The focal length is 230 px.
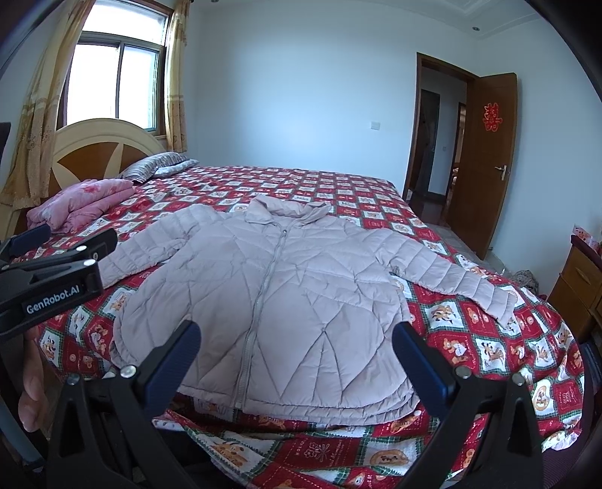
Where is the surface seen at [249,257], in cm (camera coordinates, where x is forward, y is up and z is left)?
(44.0, -0.3, 8.7)

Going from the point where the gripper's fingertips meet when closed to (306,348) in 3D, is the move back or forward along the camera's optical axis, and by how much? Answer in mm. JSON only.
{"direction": "forward", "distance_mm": 157}

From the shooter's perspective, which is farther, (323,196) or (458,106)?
(458,106)

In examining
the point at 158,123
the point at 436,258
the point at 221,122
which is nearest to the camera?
the point at 436,258

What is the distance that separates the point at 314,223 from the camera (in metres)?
0.67

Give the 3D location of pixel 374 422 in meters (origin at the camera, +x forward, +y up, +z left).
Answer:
(0.222, -0.210, -0.101)

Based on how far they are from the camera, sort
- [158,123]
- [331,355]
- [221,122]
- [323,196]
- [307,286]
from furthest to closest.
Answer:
1. [221,122]
2. [158,123]
3. [323,196]
4. [307,286]
5. [331,355]

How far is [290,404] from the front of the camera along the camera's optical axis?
0.23m

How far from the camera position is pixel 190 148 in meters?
2.29

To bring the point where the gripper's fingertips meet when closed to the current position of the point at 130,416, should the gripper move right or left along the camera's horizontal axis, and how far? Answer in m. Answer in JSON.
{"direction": "left", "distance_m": 0.052}

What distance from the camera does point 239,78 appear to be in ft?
6.43

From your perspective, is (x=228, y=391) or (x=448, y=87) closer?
(x=228, y=391)

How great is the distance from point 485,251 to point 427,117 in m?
2.91

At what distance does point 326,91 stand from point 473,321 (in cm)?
250.3

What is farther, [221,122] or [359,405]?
[221,122]

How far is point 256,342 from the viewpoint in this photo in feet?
0.96

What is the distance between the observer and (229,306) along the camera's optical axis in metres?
0.33

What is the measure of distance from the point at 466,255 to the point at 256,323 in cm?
242.1

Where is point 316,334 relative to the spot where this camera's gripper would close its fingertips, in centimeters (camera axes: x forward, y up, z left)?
(17.3, -7.0, -3.0)

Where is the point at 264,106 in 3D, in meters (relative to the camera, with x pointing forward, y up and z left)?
(2.127, 1.644, 0.327)

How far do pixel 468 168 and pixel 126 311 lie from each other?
3.16m

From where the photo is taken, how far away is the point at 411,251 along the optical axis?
1.662 feet

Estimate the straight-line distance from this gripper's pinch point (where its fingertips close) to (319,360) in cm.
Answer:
17.6

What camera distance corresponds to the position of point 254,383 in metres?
0.25

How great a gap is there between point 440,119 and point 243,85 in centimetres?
352.5

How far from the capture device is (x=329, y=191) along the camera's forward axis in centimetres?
109.5

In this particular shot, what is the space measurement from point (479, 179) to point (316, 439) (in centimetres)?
280.9
